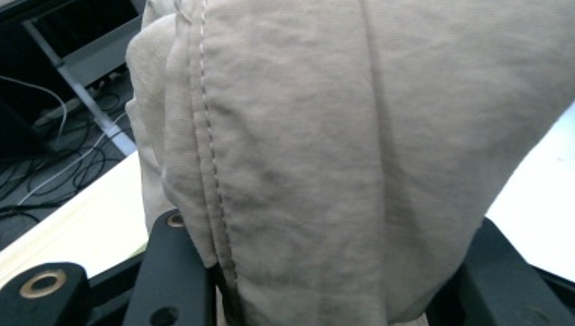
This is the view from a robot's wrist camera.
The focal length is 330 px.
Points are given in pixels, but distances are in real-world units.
- Find the distance between the spot at (20, 221) and the spot at (68, 77). Reply in plain English.
- I get 63 centimetres.
- how far apart the spot at (267, 259) and the spot at (116, 11)
Reply in plain English.
- It comes to 198 centimetres.
- Which is closest to the camera between the spot at (122, 211) and the spot at (116, 11)? Reply in plain English.
- It's the spot at (122, 211).
